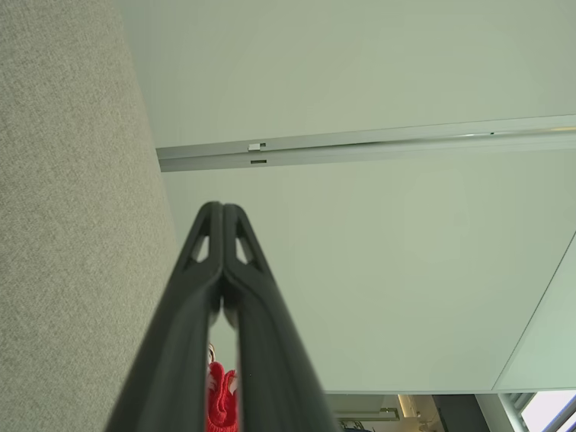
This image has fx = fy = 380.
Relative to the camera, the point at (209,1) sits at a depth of 0.545 m.
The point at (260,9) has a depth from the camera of 0.560 m.
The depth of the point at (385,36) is 0.606 m.
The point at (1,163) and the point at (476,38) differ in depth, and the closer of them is the point at (1,163).
